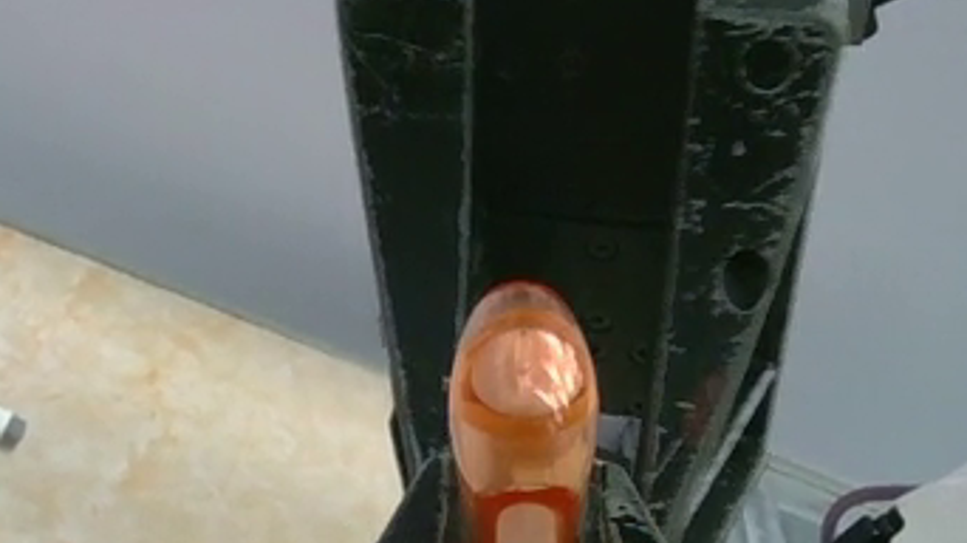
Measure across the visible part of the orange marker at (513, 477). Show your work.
Actual size ≈ 1.3 cm
Opposite edges: (462, 477), (586, 477)
Size in pixels = 586 - 462 = 124 px
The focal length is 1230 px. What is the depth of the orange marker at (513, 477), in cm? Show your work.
Distance = focal length * actual size / size in pixels = 1230 * 1.3 / 124 = 12.9 cm
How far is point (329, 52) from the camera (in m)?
0.69
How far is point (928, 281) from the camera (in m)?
0.75
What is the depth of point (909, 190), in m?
0.72
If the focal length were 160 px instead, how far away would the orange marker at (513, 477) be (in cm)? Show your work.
Distance = focal length * actual size / size in pixels = 160 * 1.3 / 124 = 1.7 cm
